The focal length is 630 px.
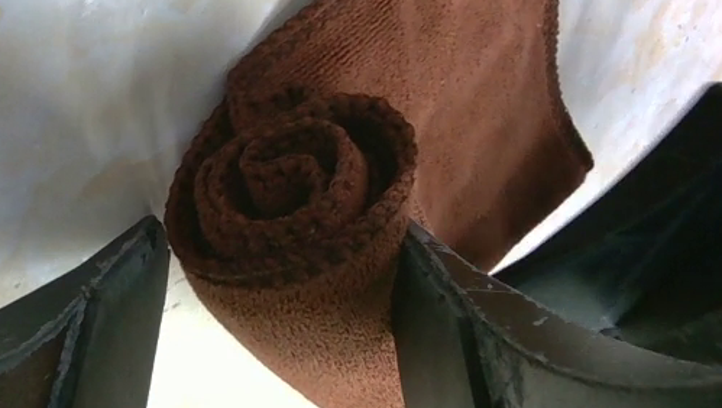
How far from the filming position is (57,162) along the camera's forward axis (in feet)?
0.39

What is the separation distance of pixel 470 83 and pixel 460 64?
0.01 meters

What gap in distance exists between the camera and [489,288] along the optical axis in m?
0.10

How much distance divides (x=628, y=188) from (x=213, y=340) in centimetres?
13.8

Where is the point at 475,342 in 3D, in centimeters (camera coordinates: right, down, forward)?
(1.5, 1.8, 8.8)

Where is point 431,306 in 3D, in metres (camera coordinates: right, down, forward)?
(0.011, 0.017, 0.107)

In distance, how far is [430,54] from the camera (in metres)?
0.17

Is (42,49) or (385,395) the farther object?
(385,395)

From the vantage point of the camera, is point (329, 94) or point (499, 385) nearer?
point (499, 385)

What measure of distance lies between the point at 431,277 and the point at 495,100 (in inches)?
4.55

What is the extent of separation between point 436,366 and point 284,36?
0.261 feet

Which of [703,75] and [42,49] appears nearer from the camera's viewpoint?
[42,49]

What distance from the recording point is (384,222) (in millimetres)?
122

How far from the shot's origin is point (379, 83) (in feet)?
0.54

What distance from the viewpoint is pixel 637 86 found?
0.34 meters

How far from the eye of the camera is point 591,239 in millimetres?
211

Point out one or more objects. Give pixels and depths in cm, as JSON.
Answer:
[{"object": "brown plush towel", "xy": [287, 178], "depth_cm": 12.9}]

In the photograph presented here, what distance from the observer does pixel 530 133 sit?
235 millimetres
